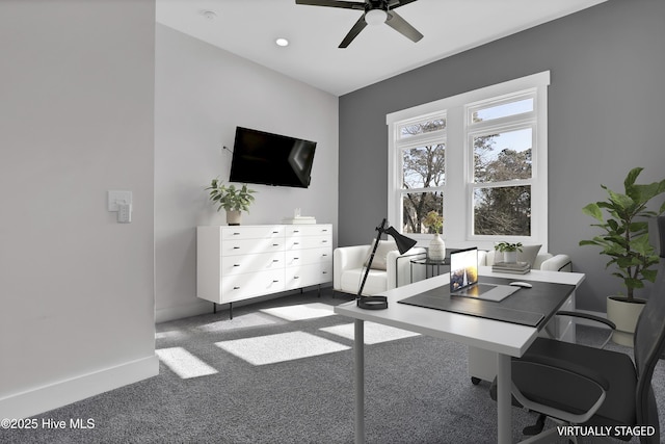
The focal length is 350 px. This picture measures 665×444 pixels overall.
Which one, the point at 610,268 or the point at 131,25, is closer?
the point at 131,25

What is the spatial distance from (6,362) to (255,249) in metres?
2.32

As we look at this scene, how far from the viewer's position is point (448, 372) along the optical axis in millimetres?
2430

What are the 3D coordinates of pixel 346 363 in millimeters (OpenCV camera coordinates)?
(106, 1065, 2607)

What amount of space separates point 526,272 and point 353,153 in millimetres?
3813

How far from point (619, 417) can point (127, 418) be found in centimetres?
224

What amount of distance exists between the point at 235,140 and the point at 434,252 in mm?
2802

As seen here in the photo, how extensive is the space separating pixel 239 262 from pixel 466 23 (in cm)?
362

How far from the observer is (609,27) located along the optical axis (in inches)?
135

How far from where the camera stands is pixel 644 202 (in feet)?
9.59

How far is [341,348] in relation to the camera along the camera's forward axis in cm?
291

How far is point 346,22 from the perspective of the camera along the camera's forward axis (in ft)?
12.2

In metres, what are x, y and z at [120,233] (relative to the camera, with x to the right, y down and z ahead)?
(-1.40, 0.08, 2.29)

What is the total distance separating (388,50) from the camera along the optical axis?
14.3ft

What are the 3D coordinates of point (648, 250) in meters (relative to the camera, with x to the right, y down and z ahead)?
(2.56, 0.23, 2.80)

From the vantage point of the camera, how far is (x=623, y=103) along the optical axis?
3363mm

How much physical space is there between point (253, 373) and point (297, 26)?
3.51 m

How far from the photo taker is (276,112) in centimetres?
491

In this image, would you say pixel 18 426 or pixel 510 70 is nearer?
pixel 18 426

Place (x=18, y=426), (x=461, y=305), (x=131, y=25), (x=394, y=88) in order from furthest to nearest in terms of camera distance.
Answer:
1. (x=394, y=88)
2. (x=131, y=25)
3. (x=18, y=426)
4. (x=461, y=305)

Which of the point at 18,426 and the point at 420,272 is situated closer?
the point at 18,426

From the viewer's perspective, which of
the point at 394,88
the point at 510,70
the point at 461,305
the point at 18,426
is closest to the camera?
the point at 461,305

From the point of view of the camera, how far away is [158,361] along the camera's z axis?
98.3 inches
